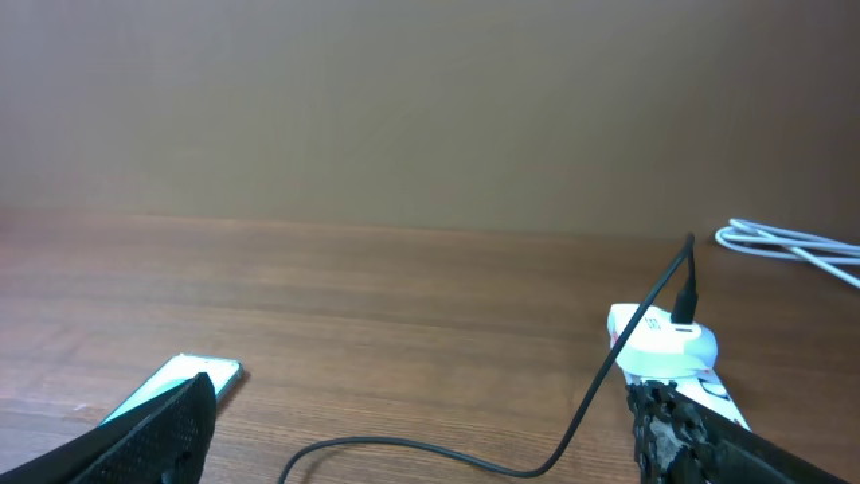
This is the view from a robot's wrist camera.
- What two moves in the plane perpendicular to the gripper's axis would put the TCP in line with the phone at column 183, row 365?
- 20.7 cm left and 17.7 cm down
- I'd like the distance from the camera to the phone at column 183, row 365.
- 36.8 cm
